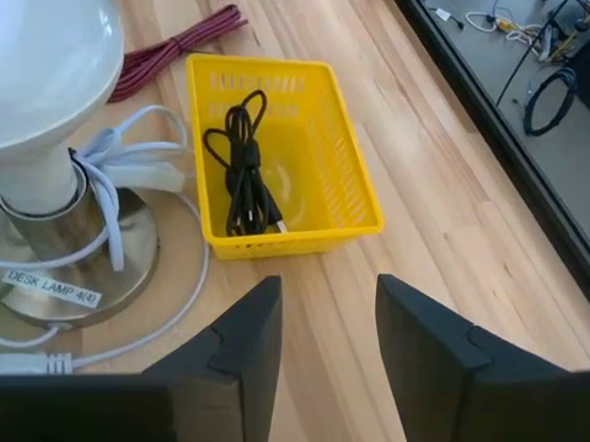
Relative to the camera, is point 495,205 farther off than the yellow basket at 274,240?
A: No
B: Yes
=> B
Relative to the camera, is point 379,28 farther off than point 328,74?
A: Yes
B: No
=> A
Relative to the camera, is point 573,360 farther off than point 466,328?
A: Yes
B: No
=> A
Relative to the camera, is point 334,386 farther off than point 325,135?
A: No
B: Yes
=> A
